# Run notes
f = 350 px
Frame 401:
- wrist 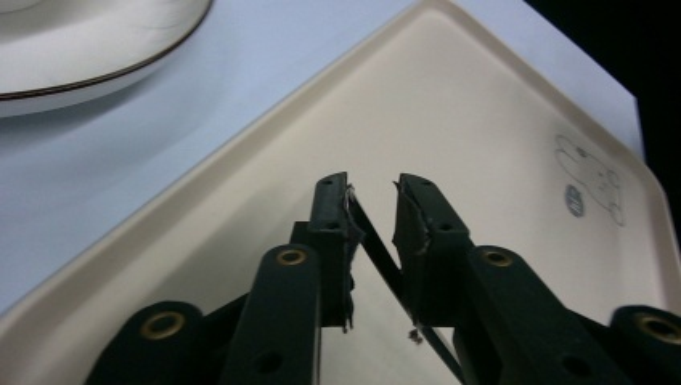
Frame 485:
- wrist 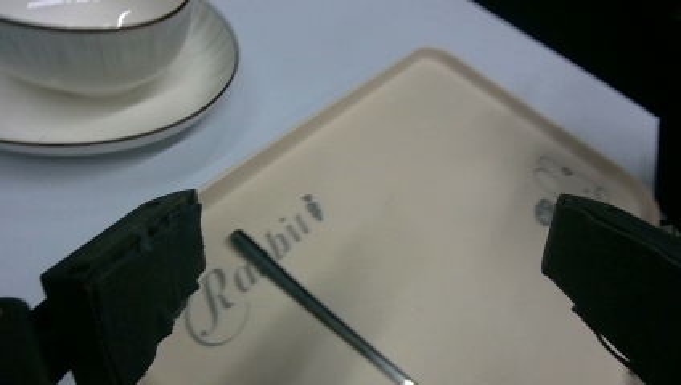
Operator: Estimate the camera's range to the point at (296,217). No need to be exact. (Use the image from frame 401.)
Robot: 140 millimetres
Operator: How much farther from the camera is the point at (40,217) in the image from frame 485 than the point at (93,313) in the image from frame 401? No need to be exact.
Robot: 74 millimetres
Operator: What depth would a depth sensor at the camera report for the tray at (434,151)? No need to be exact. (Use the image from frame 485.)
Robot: 284 millimetres
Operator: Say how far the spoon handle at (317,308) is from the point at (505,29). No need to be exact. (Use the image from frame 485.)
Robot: 482 millimetres
